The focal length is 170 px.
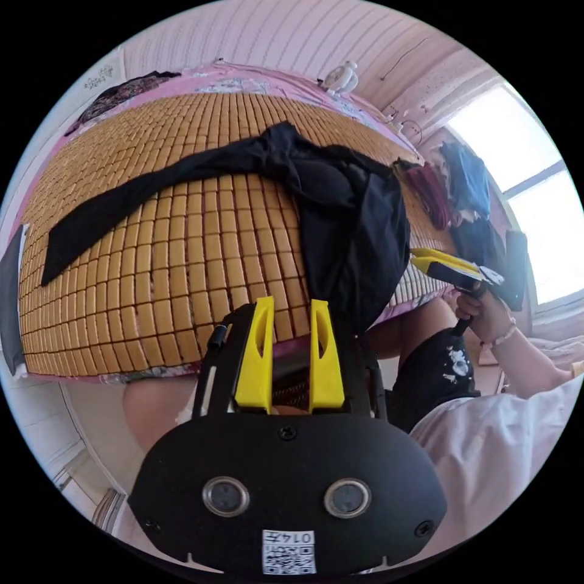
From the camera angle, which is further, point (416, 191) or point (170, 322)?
point (416, 191)

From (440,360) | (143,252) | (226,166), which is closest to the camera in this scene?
(143,252)

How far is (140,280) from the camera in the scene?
229 millimetres

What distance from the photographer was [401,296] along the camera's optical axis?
1.445 feet

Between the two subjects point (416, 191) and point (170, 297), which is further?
point (416, 191)

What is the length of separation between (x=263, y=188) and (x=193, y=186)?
164 millimetres

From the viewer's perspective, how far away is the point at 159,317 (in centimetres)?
23.4

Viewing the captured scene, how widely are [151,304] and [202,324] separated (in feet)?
0.326

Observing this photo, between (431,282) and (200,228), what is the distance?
0.746 m

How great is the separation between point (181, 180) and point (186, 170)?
2.4cm

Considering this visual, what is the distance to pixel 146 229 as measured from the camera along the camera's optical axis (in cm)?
24.5

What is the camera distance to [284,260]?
1.090 ft

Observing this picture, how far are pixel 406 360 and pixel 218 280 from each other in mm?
647

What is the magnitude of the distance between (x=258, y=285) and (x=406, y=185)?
89.9cm

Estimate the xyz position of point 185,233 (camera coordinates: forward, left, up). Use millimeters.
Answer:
(275, 206, 124)

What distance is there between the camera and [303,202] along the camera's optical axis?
0.362 metres

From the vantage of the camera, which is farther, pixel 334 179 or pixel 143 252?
pixel 334 179

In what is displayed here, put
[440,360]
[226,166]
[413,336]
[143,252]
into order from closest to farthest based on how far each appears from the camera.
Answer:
1. [143,252]
2. [226,166]
3. [440,360]
4. [413,336]

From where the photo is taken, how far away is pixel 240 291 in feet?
0.960

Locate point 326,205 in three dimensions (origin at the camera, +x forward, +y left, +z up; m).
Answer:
(0.359, -0.078, 0.213)

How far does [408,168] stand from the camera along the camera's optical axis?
0.601 m

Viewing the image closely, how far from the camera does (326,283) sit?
342mm

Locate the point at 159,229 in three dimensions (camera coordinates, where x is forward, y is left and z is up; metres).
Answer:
(0.256, 0.261, 0.133)
